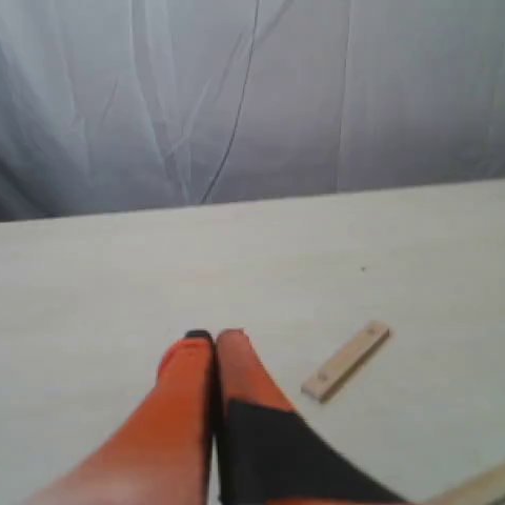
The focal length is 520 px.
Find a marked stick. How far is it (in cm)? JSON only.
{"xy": [345, 361], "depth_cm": 42.1}
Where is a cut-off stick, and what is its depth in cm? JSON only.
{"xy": [486, 486], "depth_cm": 32.1}
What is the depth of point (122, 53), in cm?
74.0
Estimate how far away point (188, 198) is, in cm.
86.5
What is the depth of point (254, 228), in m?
0.65
